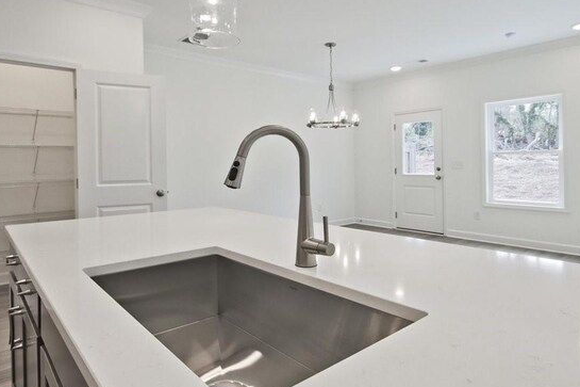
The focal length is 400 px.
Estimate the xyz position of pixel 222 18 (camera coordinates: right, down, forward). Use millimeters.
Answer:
(-313, -809, 1850)

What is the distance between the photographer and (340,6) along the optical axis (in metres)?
3.94

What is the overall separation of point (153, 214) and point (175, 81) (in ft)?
11.1

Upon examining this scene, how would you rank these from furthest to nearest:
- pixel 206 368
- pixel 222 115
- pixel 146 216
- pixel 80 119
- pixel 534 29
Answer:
pixel 222 115 > pixel 534 29 > pixel 80 119 > pixel 146 216 > pixel 206 368

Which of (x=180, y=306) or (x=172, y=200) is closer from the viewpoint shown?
(x=180, y=306)

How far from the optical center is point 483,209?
19.5 ft

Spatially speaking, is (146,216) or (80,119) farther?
(80,119)

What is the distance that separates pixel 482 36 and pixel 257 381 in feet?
16.9

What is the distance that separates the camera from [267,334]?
1196 millimetres

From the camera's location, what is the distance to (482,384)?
1.73ft

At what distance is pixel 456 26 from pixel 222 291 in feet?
14.4

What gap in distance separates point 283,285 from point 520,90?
5.60 metres

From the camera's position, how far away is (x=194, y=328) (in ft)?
4.29

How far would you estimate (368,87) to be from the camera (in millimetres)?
7391

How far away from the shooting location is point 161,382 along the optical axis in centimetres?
53

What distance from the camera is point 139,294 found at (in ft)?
4.06

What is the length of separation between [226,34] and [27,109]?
3.35 metres

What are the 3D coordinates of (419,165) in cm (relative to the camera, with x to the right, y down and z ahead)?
(219, -46, 679)

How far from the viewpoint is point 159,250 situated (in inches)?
53.0

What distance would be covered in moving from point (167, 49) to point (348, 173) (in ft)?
13.0

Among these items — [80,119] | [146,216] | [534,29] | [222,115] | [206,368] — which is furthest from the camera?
[222,115]

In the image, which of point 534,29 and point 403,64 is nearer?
point 534,29

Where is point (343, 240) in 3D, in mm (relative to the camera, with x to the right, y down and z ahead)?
(202, 179, 1511)
